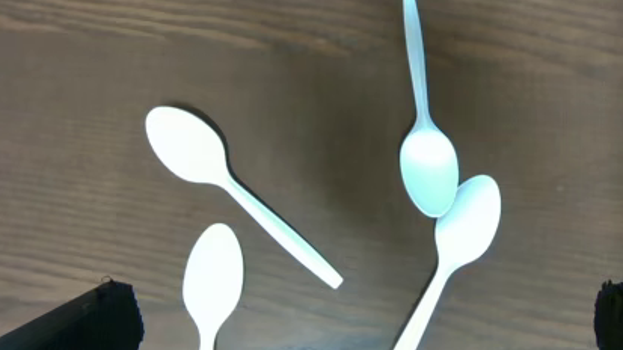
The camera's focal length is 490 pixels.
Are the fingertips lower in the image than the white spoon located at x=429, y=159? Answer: yes
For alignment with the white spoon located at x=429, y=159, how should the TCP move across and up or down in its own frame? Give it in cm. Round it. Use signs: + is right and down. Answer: [4, 8]
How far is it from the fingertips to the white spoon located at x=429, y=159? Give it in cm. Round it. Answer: 23
